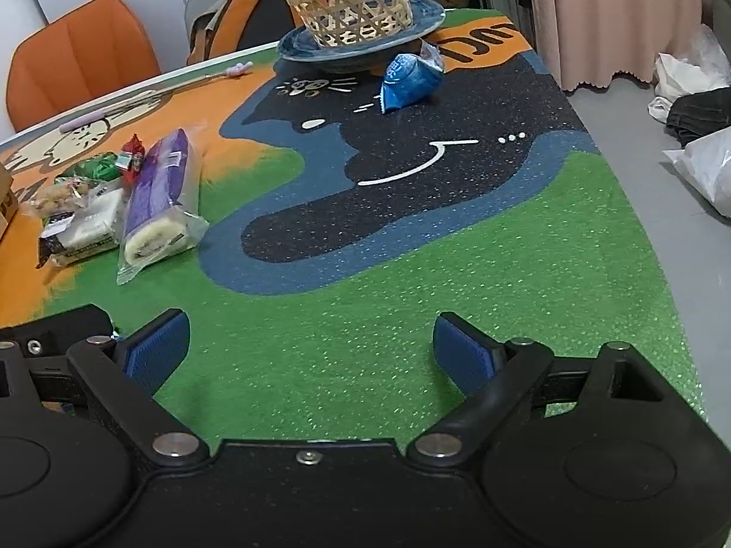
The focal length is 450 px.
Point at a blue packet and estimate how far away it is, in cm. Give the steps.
Position in the image: (410, 79)
Opposite edges: (397, 55), (419, 99)
Apparent span = √((419 - 397)² + (99 - 55)²) = 49 px
Real span ≈ 3.5 cm
Depth = focal length × real span / apparent span = 450 × 3.5 / 49 = 32.1 cm
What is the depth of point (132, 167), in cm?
29.9
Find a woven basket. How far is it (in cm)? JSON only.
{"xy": [354, 3], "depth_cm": 34.6}
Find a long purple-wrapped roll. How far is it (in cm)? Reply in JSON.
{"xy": [161, 225], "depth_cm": 25.0}
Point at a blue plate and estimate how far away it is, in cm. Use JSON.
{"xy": [427, 9], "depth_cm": 38.9}
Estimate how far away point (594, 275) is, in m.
0.16
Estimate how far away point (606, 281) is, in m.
0.15
